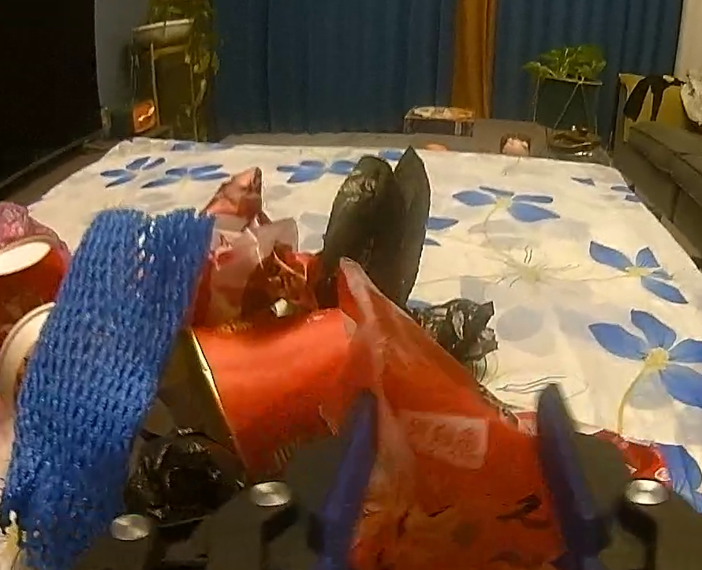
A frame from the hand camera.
**At what distance from the camera does the spot at (361, 396) appear? Reply in plain English.**
Roughly 12 centimetres from the viewpoint.

**Estimate the distance between the camera and the spot at (289, 27). Reply in plain English.**
303 centimetres, roughly.

**From where this photo was taken, how far away is the spot at (609, 89)? Reply in plain English.**
It's roughly 282 centimetres from the lens.

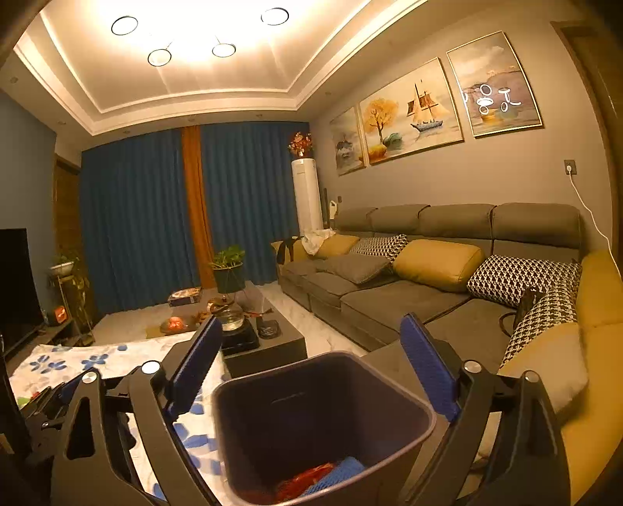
**At what distance from the camera does the long grey sofa at pixel (409, 288) appear? Reply in plain English.**
Roughly 146 centimetres from the viewpoint.

**Estimate the distance between the camera and the spot at (403, 82). Reply in plain English.**
172 centimetres, roughly.

**From where this photo was taken, how far away is the spot at (388, 76)? Reply in plain English.**
It's roughly 185 centimetres from the lens.

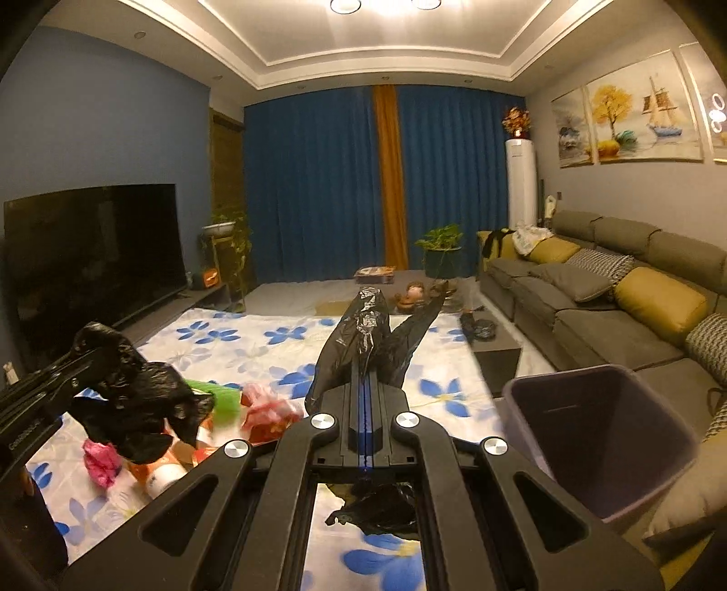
**At what distance from the camera does the dark low table at pixel (495, 355) appear? Reply in plain English.**
Roughly 94 centimetres from the viewpoint.

**Estimate the distance between the camera and the spot at (226, 338). Reply in plain English.**
61 centimetres, roughly.

**From where this photo was taken, how far away is the bag at pixel (364, 328)? Reply in plain English.**
It's roughly 13 centimetres from the lens.

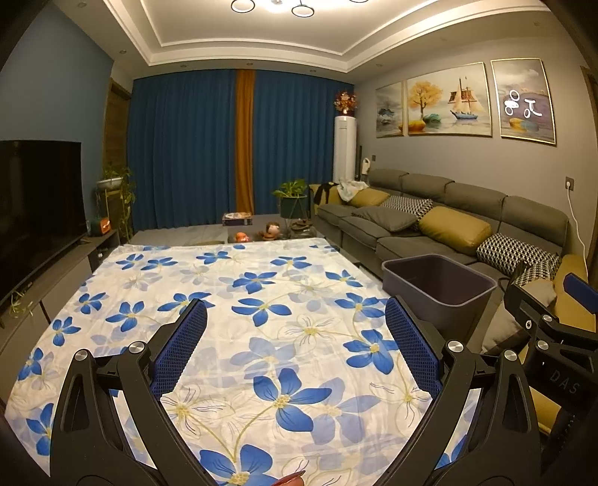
**At what distance from the camera does the spot at (158, 82) appear? Reply in plain English.**
Roughly 236 centimetres from the viewpoint.

**Estimate the distance between the camera and the floral tablecloth at pixel (261, 299). Reply in plain English.**
46 centimetres, roughly.

**From where this photo was taken, how far away is the spot at (174, 129)? Reply in plain English.**
It's roughly 271 centimetres from the lens.

